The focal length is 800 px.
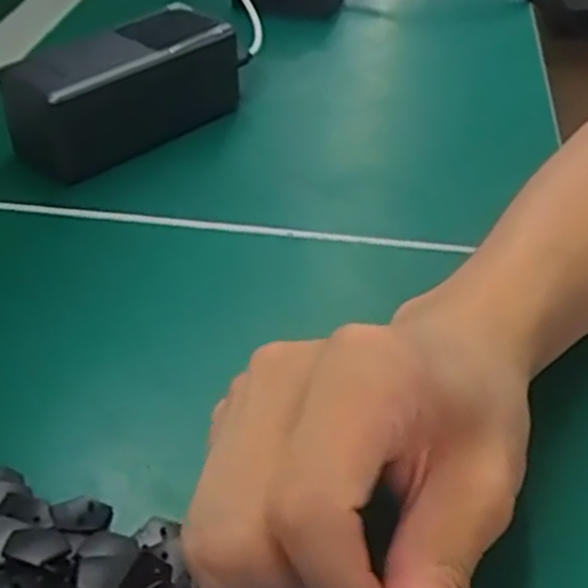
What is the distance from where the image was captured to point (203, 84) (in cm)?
46.0

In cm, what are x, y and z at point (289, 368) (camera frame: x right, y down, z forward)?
(-0.1, 1.8, 19.3)

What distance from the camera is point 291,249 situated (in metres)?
0.397

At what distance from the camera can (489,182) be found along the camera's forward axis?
0.765 metres

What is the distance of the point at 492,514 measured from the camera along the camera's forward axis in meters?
0.198

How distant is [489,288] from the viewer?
0.266 metres

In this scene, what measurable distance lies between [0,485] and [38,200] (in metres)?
0.185

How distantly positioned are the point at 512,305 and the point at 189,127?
0.269 metres

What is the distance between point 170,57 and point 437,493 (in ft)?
1.036

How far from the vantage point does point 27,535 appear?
252mm

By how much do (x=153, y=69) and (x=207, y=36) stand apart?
49 mm

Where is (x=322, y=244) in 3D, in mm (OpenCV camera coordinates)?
(14, -24, 392)

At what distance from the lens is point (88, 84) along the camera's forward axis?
40.7 centimetres

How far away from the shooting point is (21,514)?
25.9 cm

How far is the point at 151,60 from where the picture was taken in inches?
16.93

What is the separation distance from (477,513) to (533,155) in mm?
637

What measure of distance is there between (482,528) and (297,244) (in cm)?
22.0

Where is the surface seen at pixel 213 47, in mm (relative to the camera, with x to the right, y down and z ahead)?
(-46, -139, 456)
